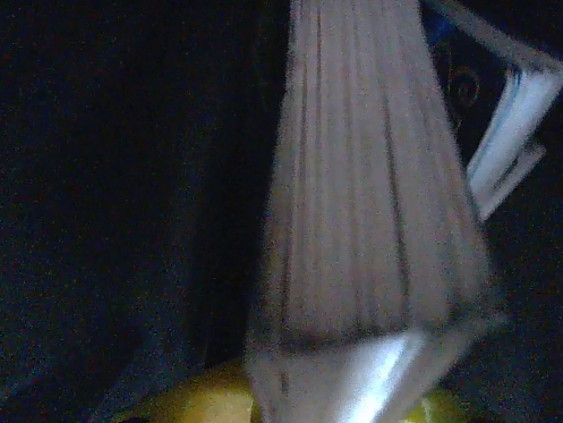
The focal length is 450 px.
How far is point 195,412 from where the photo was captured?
6.7 centimetres

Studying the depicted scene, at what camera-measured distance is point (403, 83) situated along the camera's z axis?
0.072 m

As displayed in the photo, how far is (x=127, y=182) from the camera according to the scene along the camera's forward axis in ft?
0.442

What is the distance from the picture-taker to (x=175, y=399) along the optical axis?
0.228ft

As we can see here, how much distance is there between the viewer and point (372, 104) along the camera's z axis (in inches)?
2.77

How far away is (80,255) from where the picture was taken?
0.135m

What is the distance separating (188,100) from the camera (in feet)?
0.428

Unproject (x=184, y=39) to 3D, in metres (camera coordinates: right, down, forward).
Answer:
(-0.027, -0.048, 0.125)

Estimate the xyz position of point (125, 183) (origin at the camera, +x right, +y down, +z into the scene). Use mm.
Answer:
(-47, -8, 135)

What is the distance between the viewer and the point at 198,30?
0.125m

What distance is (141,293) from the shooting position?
13.8 centimetres
